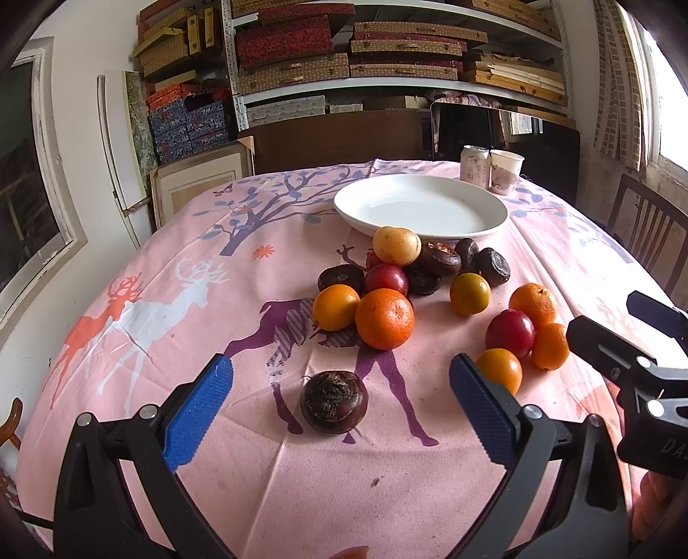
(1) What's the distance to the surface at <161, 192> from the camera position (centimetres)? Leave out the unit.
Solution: 116.9
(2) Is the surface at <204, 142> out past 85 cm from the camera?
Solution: yes
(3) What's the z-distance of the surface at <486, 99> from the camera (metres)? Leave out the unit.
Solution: 1.039
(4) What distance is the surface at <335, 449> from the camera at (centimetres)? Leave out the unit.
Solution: 13.9
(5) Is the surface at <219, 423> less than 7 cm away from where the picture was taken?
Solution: no
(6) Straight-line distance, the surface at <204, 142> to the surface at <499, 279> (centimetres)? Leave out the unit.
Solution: 153.5
